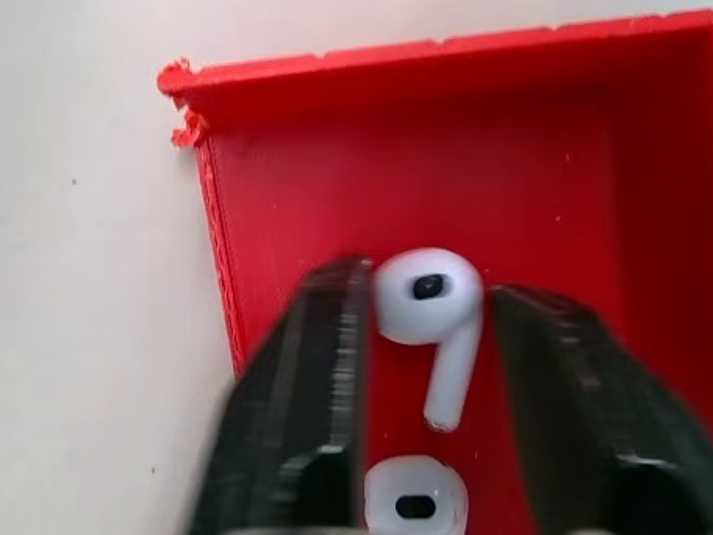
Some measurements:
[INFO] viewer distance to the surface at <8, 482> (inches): 5
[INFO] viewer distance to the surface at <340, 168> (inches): 4
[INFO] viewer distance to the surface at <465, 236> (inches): 4
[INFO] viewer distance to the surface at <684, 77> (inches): 3
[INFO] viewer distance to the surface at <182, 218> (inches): 5
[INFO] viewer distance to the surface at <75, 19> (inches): 4
